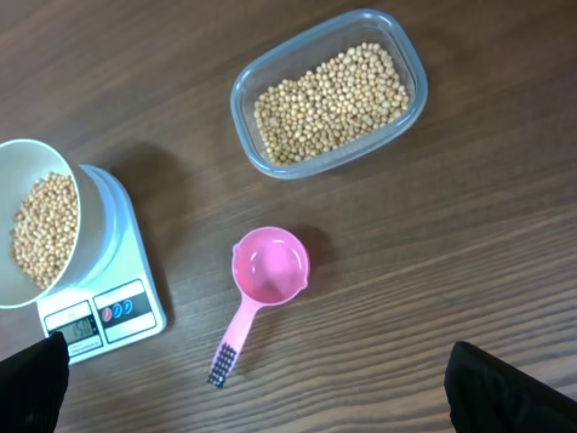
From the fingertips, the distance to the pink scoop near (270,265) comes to 0.295 metres.
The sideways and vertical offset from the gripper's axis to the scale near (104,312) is 0.171 metres left and 0.207 metres down.
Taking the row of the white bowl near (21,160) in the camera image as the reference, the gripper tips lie below it.
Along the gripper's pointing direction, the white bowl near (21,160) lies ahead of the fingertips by 0.332 metres.
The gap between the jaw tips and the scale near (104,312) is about 0.386 metres.
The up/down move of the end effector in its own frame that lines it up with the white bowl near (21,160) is 0.049 metres down.
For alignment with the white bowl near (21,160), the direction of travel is left.
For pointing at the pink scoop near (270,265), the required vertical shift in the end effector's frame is down.
